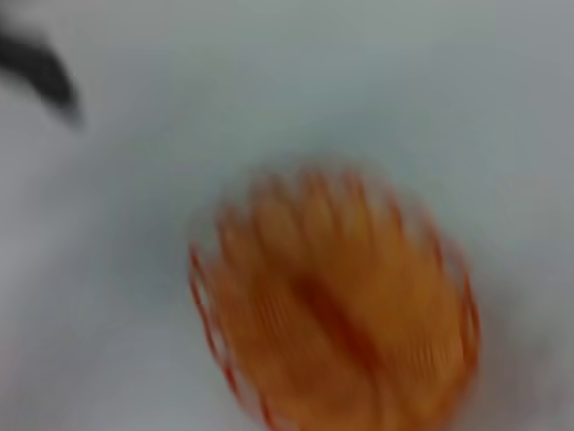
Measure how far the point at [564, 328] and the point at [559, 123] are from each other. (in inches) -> ~4.4 inches
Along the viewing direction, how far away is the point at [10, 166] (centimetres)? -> ~38.9 centimetres
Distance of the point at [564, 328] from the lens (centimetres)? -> ~27.6 centimetres
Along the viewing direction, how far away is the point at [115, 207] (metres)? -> ~0.357 metres
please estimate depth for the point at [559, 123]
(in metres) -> ~0.323 metres
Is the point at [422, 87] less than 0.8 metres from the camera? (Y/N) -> Y
